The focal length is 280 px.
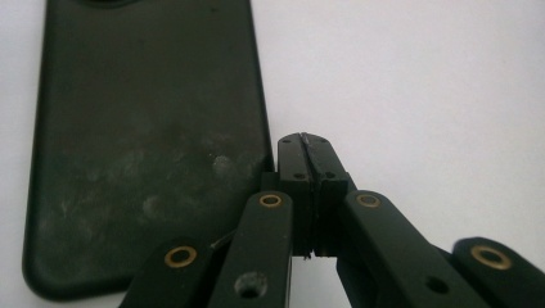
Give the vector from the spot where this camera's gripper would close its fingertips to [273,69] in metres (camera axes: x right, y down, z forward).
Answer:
(-0.009, -0.048, 0.019)

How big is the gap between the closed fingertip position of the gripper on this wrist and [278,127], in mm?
23

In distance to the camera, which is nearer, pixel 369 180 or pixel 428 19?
pixel 369 180

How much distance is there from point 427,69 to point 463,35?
0.05 metres

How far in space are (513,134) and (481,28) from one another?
0.08 m

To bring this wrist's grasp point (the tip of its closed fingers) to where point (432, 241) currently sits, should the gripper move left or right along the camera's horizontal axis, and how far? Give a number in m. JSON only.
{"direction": "right", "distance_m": 0.067}

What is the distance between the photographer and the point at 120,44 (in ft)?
0.35

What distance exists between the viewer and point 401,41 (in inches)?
6.60

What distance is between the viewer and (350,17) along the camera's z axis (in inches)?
6.29

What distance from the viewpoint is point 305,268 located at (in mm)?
111

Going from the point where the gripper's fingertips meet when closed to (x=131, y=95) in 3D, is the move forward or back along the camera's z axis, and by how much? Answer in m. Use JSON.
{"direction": "back", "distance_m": 0.019}

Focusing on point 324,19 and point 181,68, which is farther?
point 324,19

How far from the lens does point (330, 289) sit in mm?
111

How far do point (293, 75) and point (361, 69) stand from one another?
0.04m

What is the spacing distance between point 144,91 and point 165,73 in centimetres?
1.3

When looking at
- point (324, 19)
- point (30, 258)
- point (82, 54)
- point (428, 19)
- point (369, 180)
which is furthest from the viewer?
point (428, 19)

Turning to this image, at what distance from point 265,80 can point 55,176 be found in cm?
8.7

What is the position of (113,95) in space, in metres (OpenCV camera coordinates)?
(-0.057, -0.021, 0.099)

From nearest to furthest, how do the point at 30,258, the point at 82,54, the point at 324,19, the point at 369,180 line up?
the point at 30,258, the point at 82,54, the point at 369,180, the point at 324,19

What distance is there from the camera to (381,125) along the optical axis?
0.14 metres

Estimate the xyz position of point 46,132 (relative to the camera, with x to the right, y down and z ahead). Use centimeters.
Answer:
(-7.7, -0.7, 9.4)

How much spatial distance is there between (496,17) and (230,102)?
23.0 centimetres

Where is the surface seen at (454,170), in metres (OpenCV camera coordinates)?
(0.099, 0.009, 0.151)

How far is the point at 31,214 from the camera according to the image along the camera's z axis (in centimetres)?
8.6

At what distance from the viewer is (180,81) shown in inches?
3.82

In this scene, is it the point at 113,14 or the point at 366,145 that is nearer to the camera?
the point at 113,14

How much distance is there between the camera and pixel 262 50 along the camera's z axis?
134 mm
